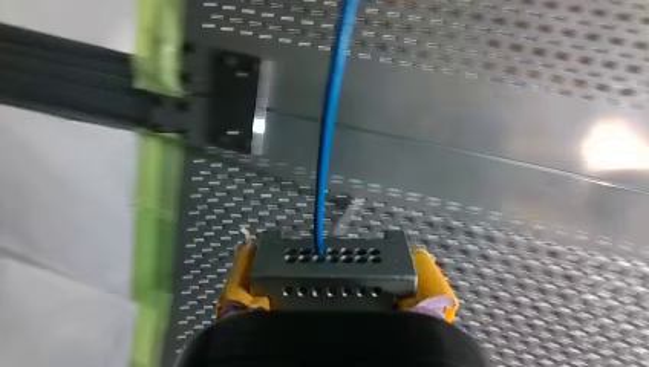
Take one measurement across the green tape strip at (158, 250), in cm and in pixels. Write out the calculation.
Real size ≈ 4.8 cm
Edge pixels: (135, 249), (174, 252)
Size in the image = √((174 − 135)² + (252 − 249)²) = 39 px
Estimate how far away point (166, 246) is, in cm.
53.6
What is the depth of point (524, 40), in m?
0.41
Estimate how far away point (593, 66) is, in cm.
40.5
